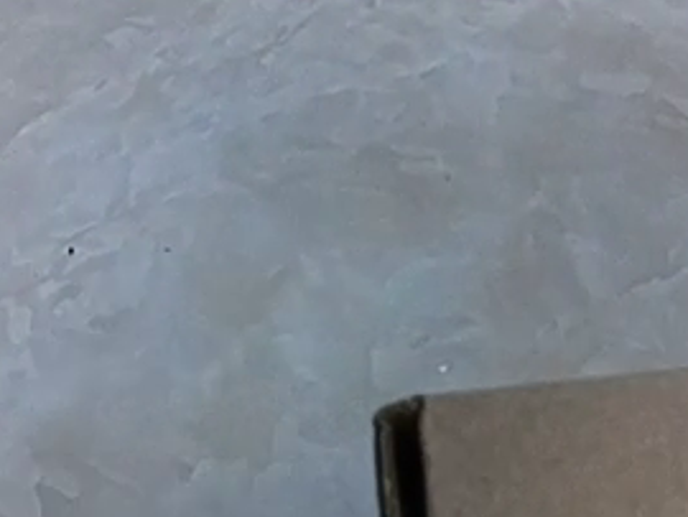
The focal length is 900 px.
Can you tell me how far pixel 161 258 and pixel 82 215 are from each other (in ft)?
0.115

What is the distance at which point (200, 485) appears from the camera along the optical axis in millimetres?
204

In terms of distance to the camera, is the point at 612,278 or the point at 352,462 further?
the point at 612,278

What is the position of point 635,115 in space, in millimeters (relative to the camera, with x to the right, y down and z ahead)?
(96, -48, 285)

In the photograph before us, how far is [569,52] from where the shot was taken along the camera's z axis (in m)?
0.313

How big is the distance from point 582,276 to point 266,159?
0.105 metres

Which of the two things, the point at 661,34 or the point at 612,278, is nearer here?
the point at 612,278

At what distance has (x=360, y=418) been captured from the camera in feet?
0.696

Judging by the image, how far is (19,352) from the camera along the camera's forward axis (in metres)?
0.236

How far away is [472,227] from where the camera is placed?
0.832ft

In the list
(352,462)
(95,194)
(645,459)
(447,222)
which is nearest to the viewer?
(645,459)

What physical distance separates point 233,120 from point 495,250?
0.339 feet

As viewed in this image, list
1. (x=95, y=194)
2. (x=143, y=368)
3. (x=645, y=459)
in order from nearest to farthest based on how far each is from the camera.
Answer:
(x=645, y=459), (x=143, y=368), (x=95, y=194)

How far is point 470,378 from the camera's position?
218mm

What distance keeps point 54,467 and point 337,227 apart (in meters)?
0.103

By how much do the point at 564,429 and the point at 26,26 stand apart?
1.156 feet

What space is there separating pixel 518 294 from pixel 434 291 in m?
0.022

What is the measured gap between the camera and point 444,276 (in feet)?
0.795

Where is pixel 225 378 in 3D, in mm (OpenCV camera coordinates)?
(-30, 30, 225)

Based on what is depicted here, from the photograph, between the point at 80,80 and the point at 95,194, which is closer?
the point at 95,194

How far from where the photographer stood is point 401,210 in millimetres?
261

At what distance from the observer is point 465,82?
30.2 centimetres

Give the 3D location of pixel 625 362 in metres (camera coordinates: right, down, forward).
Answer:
(0.071, 0.026, 0.218)
